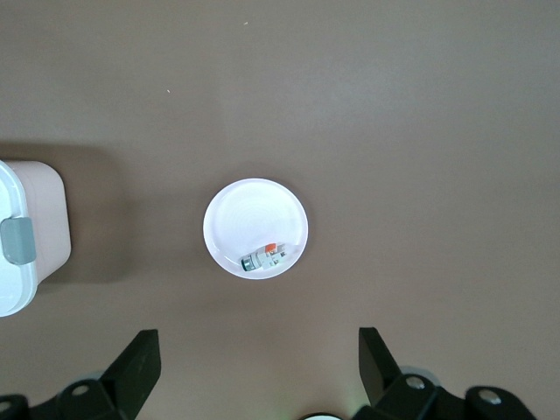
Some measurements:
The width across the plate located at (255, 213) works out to 184 millimetres.
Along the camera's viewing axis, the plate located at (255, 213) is 602 millimetres out.
